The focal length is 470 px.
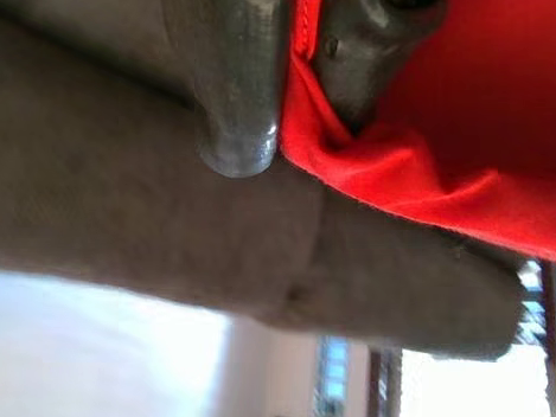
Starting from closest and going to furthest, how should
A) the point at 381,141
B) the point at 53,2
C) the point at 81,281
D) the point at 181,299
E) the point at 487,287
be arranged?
the point at 381,141 → the point at 53,2 → the point at 81,281 → the point at 181,299 → the point at 487,287

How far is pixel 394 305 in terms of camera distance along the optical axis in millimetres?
776

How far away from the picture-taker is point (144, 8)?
0.439 metres

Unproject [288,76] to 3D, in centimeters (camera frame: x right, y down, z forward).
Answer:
(0.1, -1.7, 6.1)

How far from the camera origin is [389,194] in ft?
0.217

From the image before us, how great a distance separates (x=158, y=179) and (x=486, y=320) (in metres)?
0.710

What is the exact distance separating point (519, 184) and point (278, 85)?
1.50 inches

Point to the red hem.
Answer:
(484, 84)

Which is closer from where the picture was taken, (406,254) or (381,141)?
(381,141)

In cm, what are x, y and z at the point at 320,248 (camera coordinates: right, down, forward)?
(5.9, 5.6, 65.7)

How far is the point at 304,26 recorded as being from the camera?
0.187ft

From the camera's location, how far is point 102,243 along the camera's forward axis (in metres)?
0.435

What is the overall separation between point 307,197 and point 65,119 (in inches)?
12.49

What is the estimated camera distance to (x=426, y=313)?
2.680ft

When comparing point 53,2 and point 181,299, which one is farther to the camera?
point 181,299

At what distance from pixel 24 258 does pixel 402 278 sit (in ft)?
1.850

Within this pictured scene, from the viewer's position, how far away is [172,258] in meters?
0.487

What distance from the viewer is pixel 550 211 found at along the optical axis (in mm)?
68
